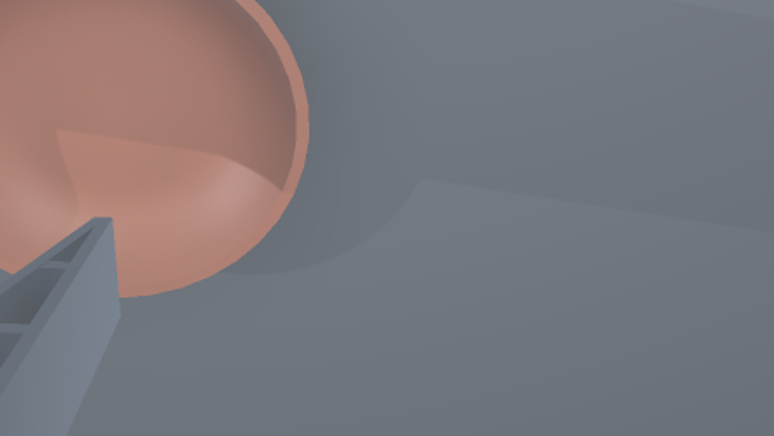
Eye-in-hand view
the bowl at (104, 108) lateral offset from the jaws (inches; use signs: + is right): -3
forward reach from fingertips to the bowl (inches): 4
